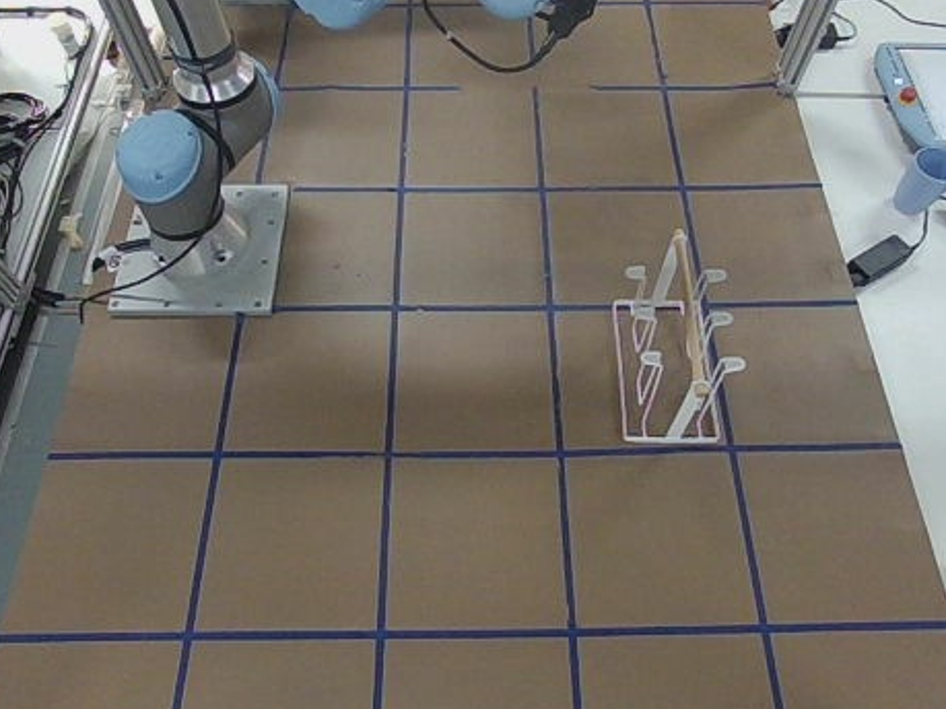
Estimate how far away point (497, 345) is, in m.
1.147
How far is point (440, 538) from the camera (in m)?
1.005
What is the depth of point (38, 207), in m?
2.124
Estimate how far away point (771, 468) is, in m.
1.046
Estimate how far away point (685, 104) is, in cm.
139.4
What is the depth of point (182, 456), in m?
1.059
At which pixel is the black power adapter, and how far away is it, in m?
(885, 254), 1.289 m
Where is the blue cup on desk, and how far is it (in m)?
(932, 170), 1.302 m
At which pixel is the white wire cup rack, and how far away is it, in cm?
(670, 376), 111.3 cm
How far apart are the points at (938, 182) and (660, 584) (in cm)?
86.9
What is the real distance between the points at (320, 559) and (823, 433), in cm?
71.1
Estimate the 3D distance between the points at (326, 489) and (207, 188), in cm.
45.6
